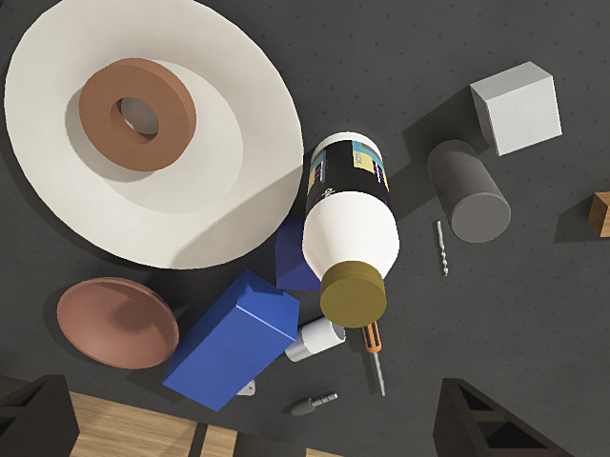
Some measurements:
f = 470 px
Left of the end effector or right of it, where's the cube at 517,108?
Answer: Right.
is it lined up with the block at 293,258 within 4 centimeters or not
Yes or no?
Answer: No.
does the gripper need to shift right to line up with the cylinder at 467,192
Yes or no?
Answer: Yes.
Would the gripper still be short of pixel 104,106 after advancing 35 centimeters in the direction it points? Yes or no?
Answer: No.
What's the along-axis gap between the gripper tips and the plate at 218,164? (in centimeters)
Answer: Approximately 24.9 centimeters.
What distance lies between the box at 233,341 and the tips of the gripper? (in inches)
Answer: Approximately 10.9 inches.
